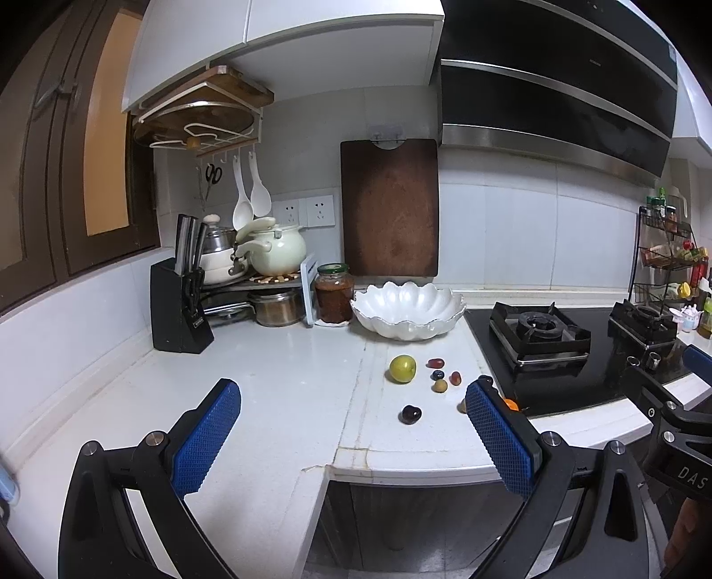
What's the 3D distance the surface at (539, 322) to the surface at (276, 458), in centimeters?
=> Looks like 58.7 centimeters.
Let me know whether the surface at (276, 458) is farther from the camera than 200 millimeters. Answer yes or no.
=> yes
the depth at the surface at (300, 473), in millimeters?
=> Maybe 293 millimeters.
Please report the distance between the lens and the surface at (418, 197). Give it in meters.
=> 0.685 meters or so.
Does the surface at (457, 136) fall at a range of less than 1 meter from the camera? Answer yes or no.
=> yes
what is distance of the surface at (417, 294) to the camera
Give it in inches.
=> Approximately 30.5 inches.
